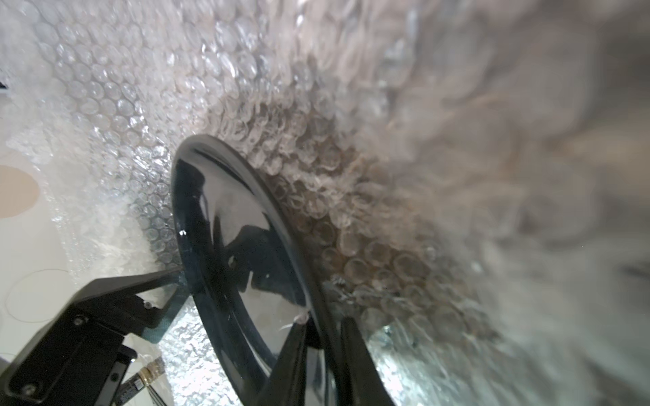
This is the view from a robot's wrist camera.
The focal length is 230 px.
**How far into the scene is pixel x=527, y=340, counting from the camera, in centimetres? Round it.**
6 cm

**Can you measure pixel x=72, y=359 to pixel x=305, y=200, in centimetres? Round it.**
19 cm

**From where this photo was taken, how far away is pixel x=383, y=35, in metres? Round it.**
0.06 m

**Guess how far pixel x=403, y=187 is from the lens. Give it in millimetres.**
72 mm

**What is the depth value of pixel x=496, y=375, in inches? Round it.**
3 in

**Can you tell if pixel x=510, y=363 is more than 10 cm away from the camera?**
no

